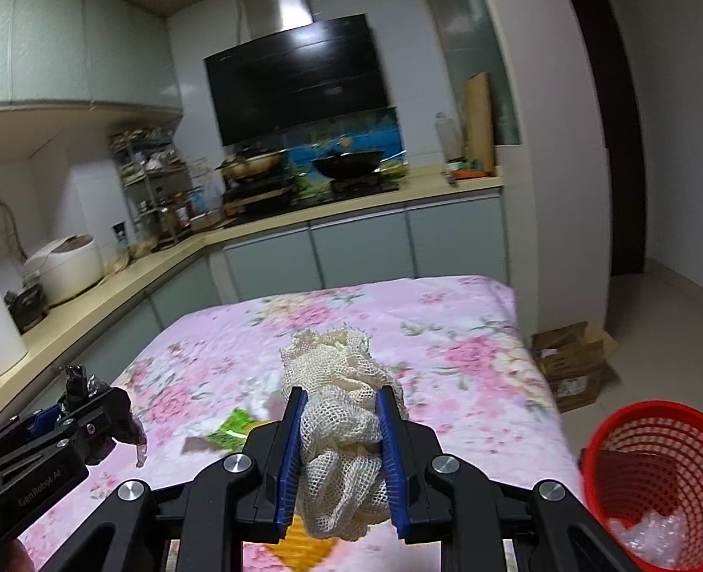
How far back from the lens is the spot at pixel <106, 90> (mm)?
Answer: 994 millimetres
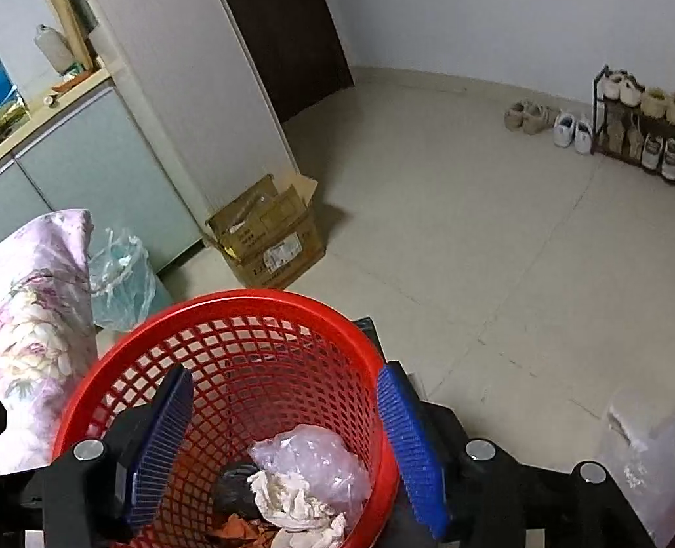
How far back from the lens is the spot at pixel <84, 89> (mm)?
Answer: 934 millimetres
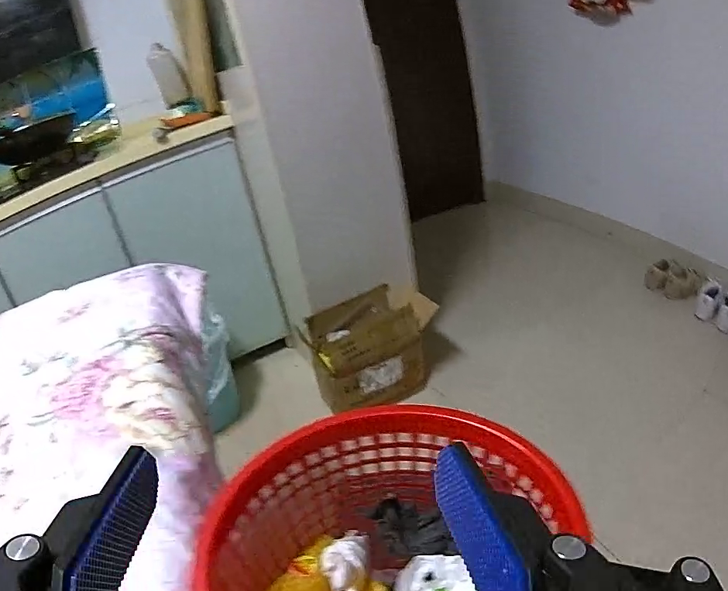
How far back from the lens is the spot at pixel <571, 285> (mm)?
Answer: 1642 millimetres
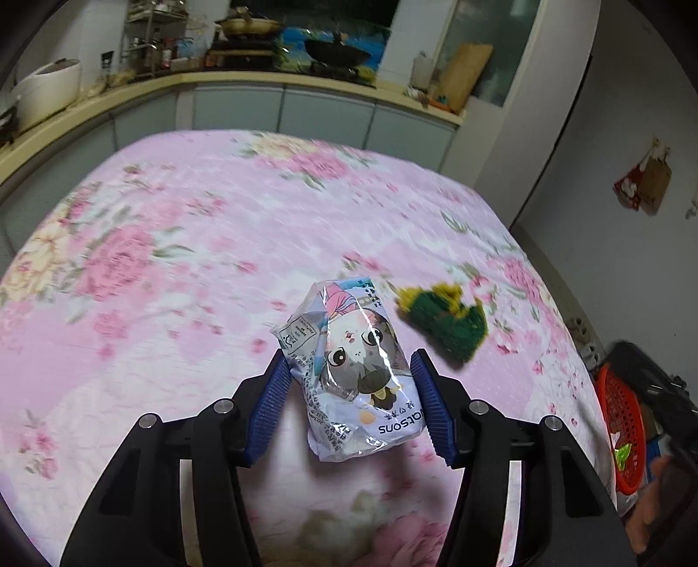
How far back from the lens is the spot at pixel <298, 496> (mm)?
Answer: 100 millimetres
